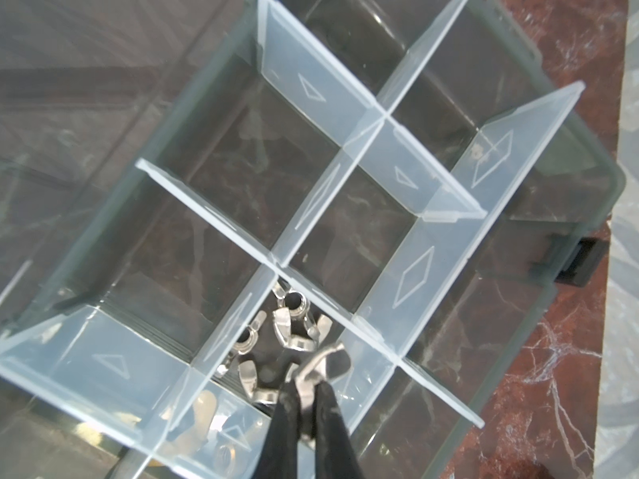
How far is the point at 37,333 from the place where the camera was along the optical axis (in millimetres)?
95

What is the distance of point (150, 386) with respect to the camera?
11.4cm

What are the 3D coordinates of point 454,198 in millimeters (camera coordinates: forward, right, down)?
(131, 63, -18)

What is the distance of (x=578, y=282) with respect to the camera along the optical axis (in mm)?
148

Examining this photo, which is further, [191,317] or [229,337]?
[191,317]

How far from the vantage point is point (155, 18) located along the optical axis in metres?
0.139

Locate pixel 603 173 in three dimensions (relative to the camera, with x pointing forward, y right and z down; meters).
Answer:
(0.162, 0.159, -0.035)

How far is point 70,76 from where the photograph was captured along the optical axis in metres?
0.131

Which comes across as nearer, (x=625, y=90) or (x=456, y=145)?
(x=456, y=145)

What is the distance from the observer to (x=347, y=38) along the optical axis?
0.543 ft

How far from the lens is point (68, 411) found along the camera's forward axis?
0.274 ft

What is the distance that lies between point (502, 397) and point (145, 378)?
0.242 meters

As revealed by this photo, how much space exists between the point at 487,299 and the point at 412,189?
109 millimetres

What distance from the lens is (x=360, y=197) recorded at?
0.173 m

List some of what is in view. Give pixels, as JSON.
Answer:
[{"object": "wing nut", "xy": [321, 361]}]

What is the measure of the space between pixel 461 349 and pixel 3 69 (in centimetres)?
30.7

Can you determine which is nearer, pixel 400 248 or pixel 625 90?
pixel 400 248

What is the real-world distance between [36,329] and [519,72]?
24.2cm
